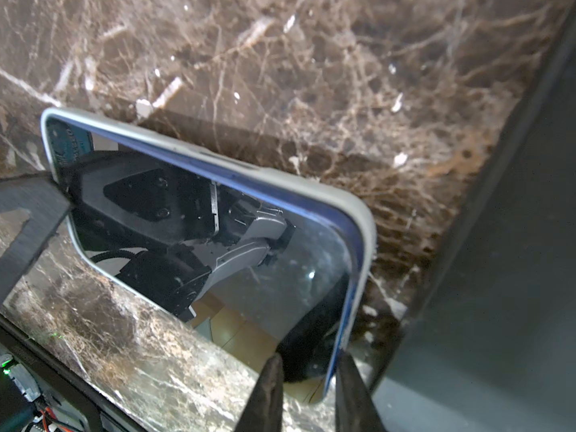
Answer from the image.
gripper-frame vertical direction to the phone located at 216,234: up
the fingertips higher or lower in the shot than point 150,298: lower
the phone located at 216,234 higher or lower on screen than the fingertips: higher
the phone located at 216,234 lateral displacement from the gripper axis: left 1.2 in
